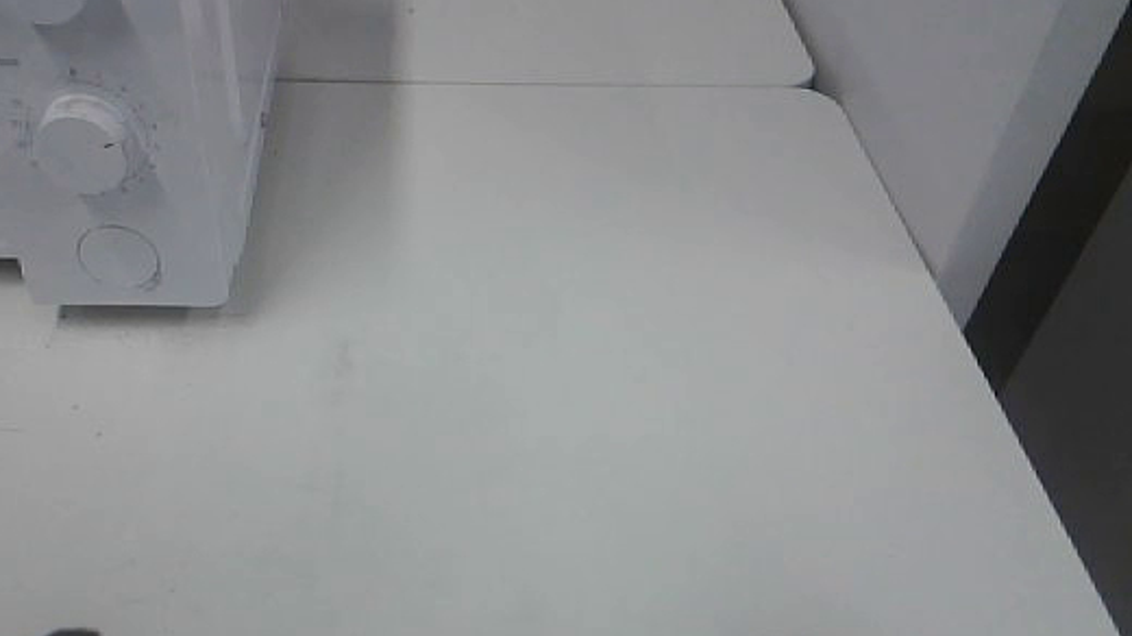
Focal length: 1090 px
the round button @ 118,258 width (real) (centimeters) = 3
